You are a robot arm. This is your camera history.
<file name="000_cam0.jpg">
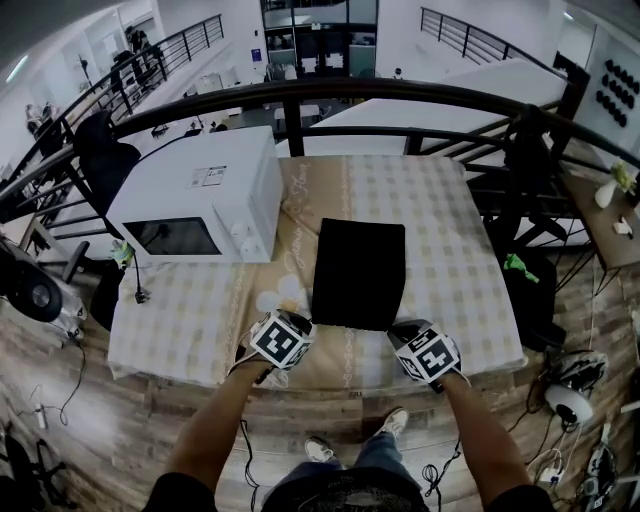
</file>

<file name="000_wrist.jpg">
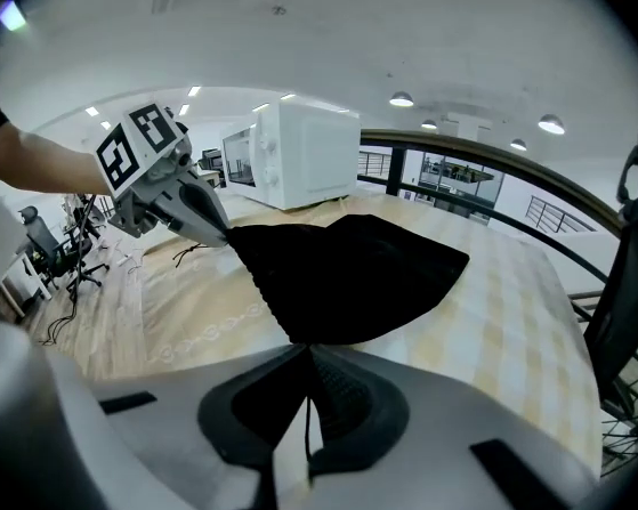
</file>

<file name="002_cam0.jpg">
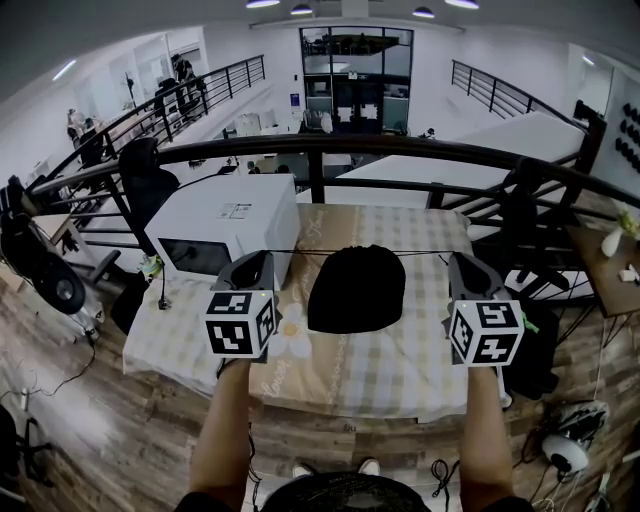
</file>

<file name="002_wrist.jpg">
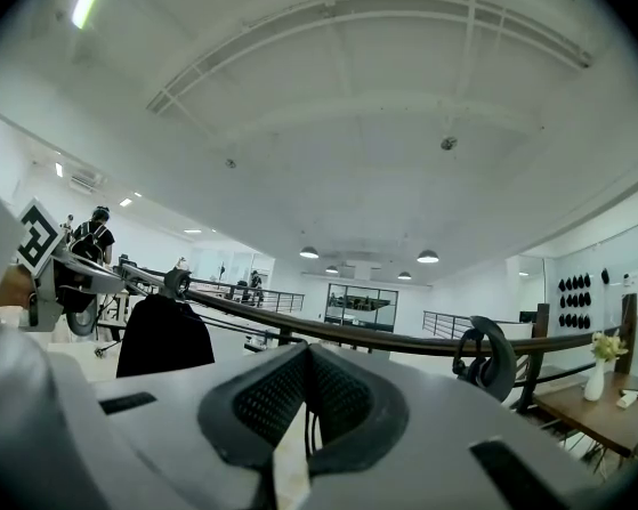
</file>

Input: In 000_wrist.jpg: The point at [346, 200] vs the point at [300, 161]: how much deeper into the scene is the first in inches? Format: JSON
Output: {"value_in": 6}
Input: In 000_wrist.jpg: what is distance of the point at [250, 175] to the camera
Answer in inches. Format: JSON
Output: {"value_in": 18}
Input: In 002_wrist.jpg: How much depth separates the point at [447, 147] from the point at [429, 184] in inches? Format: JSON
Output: {"value_in": 50}
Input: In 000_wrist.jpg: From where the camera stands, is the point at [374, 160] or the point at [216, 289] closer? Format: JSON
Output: {"value": "point at [216, 289]"}
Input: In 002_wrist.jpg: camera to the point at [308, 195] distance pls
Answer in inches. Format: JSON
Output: {"value_in": 146}
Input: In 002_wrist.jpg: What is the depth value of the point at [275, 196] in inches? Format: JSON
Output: {"value_in": 151}
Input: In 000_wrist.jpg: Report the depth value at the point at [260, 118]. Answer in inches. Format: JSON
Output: {"value_in": 13}
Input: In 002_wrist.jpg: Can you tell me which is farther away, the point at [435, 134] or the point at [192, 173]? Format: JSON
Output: {"value": "point at [192, 173]"}
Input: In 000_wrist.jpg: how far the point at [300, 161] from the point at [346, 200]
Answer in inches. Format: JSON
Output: {"value_in": 8}
